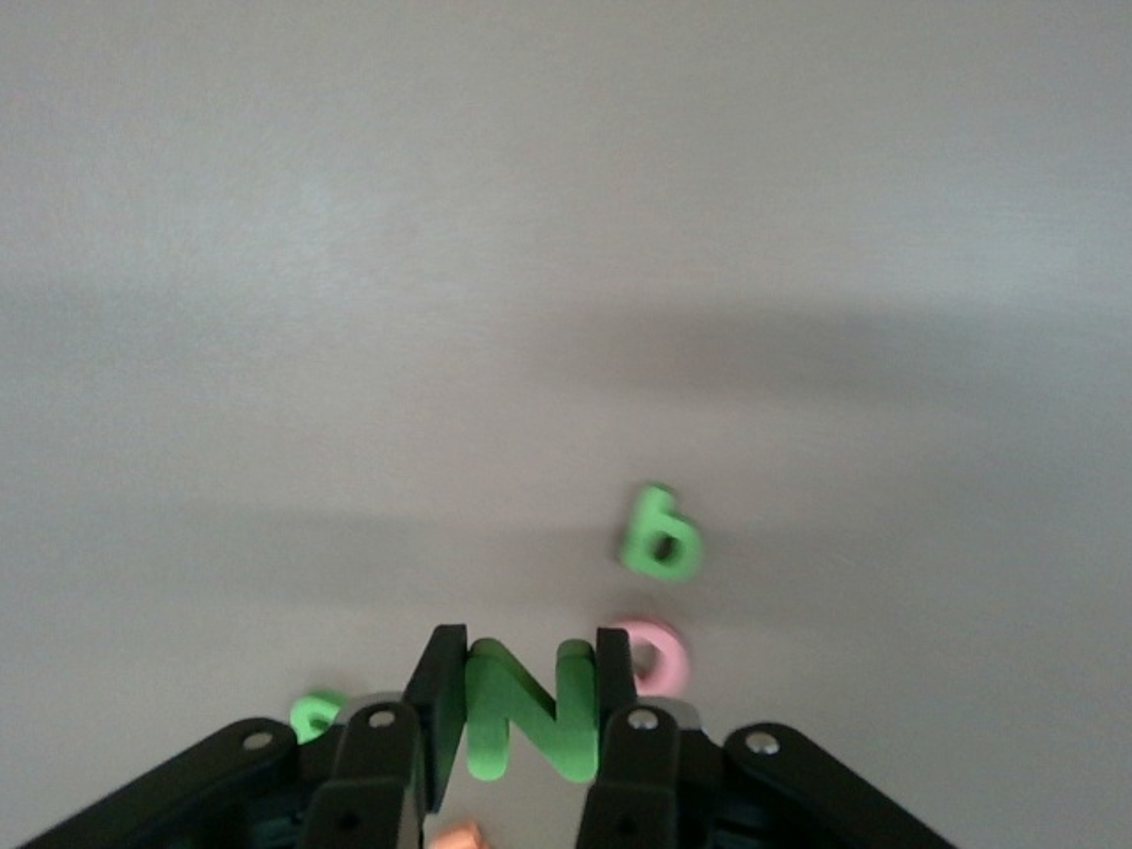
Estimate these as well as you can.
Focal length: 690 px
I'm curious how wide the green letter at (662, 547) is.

roughly 0.027m

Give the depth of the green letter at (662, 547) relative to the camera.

Looks like 0.254m.

